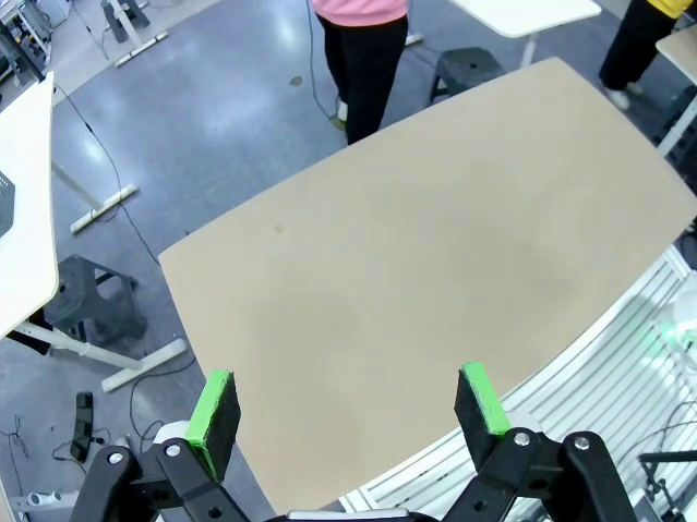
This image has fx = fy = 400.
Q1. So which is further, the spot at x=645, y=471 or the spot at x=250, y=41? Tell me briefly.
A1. The more distant is the spot at x=250, y=41.

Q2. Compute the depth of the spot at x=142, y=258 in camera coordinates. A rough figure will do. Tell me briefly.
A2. It's about 1.82 m away.

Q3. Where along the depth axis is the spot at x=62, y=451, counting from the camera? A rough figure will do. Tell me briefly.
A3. 1.47 m.

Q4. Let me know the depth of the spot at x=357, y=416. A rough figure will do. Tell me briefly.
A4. Approximately 0.63 m.

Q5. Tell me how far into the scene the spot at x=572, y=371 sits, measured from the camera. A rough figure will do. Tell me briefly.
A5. I'd estimate 0.74 m.

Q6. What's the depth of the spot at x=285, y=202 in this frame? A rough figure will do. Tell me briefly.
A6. About 0.81 m from the camera.

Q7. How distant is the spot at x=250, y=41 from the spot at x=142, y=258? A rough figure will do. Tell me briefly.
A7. Somewhere around 1.70 m.

